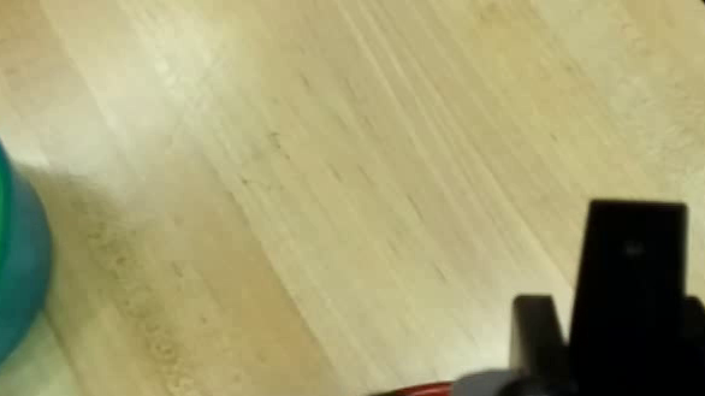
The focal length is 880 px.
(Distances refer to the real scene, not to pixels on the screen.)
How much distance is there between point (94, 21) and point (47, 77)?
29mm

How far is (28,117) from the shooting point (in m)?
0.359

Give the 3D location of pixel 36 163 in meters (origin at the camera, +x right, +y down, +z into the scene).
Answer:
(-0.118, -0.012, 0.352)

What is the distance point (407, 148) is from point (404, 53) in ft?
0.124

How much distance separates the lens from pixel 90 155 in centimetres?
34.8

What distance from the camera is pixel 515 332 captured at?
15.5 centimetres

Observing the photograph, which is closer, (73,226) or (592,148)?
(592,148)

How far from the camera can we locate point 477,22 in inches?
13.05

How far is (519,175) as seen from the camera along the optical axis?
0.309 metres

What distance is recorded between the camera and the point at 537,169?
1.011ft

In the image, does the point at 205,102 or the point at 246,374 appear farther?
the point at 205,102

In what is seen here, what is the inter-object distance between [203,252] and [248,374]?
4.8cm

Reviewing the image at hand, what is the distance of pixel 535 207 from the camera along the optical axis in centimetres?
30.4

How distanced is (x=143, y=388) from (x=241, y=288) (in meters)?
0.048

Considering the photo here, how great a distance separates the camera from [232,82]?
345 millimetres

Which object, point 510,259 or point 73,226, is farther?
point 73,226

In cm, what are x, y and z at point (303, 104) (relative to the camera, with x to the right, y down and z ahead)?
(-1.7, -3.5, 33.6)

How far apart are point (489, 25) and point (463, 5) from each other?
0.043ft

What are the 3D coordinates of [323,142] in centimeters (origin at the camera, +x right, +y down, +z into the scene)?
(-1.0, -2.0, 32.9)

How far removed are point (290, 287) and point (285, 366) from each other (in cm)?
2.8

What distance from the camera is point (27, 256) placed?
0.999ft
